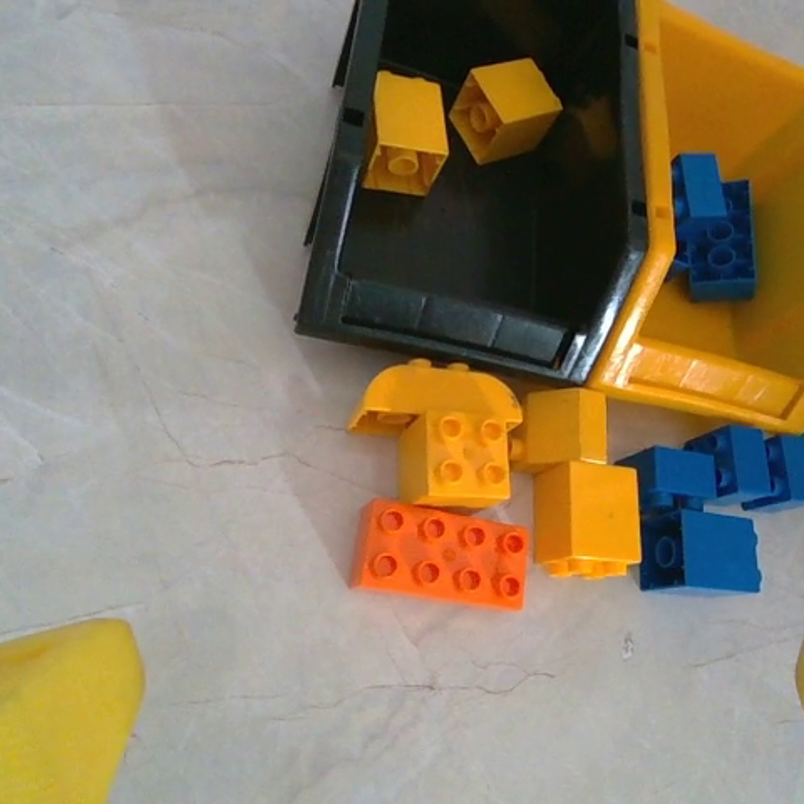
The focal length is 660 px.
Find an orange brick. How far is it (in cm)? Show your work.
Pixel: (414, 551)
Opposite edges: (360, 542), (524, 566)
Apparent size = √((524 − 360)² + (566 − 542)²) = 166 px
Actual size ≈ 6.4 cm
Depth = focal length × actual size ÷ apparent size = 660 × 6.4 ÷ 166 = 25.4 cm
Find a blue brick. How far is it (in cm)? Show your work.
Pixel: (697, 551)
Opposite edges: (700, 511), (700, 592)
Apparent size = 592 − 511 = 81 px
Actual size ≈ 3.3 cm
Depth = focal length × actual size ÷ apparent size = 660 × 3.3 ÷ 81 = 26.9 cm
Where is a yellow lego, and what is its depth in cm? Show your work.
Pixel: (508, 108)
Opposite edges: (461, 135), (547, 82)
Apparent size = √((547 − 461)² + (135 − 82)²) = 101 px
Actual size ≈ 4.8 cm
Depth = focal length × actual size ÷ apparent size = 660 × 4.8 ÷ 101 = 31.4 cm
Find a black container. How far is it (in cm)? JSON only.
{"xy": [503, 272], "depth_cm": 31.4}
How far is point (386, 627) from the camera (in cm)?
24.6
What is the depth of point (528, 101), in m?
0.312
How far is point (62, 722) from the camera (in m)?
0.077
